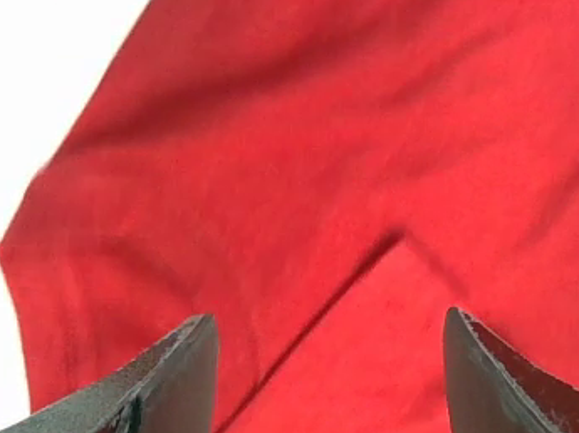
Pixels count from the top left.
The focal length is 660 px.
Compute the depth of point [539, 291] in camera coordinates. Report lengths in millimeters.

Its depth is about 307 millimeters.

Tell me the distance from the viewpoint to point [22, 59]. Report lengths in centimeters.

22.3 centimeters from the camera.

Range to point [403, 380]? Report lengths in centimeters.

Estimated at 29.7 centimeters.

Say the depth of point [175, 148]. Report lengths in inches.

9.5 inches or so.

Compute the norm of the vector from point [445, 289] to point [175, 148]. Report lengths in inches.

Somewhere around 5.3 inches.

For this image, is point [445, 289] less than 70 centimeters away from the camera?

yes

